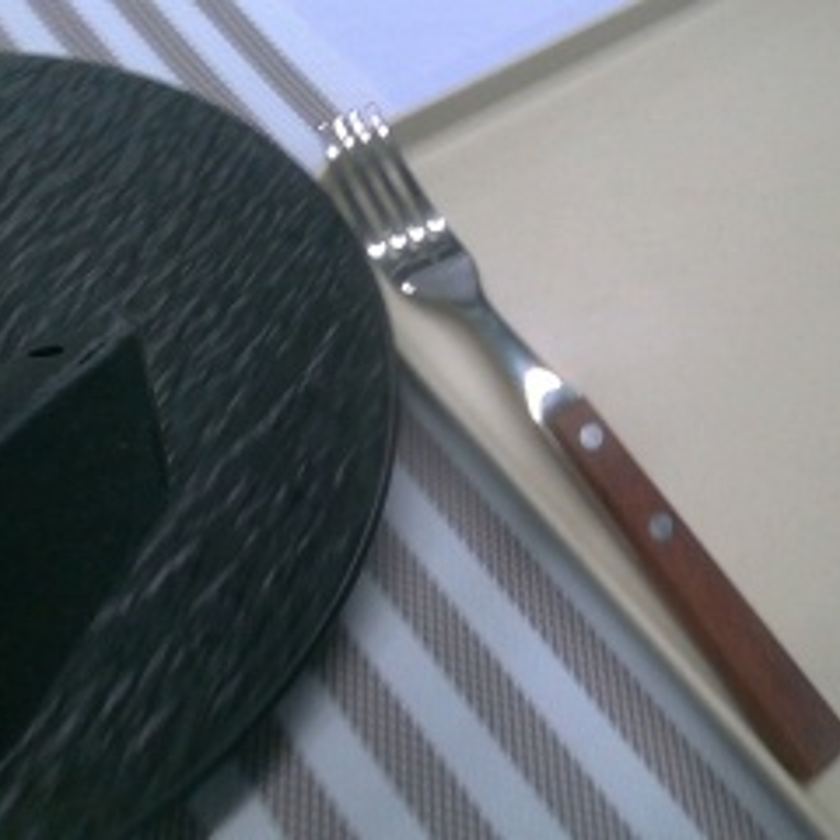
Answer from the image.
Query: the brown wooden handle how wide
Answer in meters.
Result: Roughly 0.014 metres
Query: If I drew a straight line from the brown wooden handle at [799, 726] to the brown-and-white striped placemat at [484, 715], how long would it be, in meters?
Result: Roughly 0.069 metres
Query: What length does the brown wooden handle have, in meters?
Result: Roughly 0.100 metres
